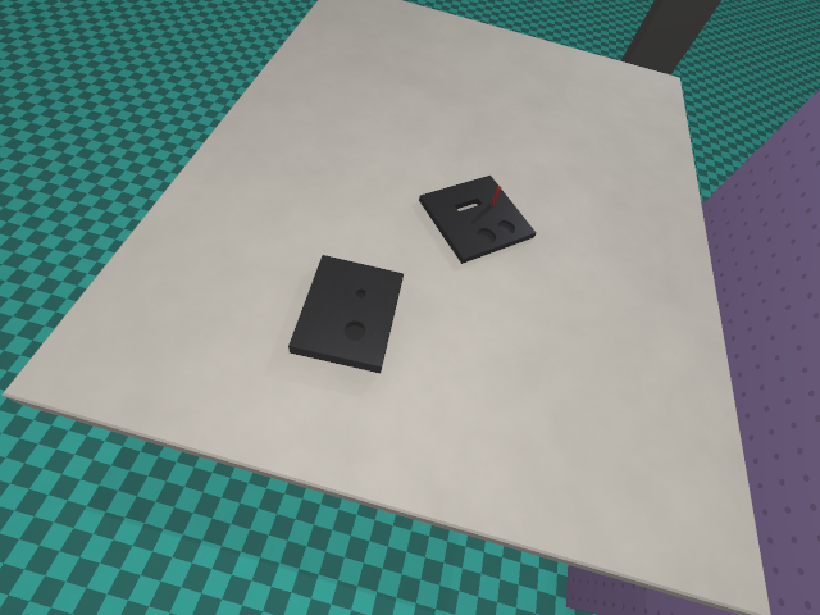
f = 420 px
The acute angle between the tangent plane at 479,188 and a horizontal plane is 0°.
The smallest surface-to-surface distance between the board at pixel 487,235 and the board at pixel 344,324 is 7.1 cm.
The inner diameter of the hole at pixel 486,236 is 2.3 cm.
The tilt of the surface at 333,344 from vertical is 90°.
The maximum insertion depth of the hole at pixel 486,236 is 0.4 cm.
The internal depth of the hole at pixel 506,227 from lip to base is 0.4 cm.
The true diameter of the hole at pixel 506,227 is 2.1 cm.
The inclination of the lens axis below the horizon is 59°.
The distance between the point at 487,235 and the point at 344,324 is 20.2 cm.
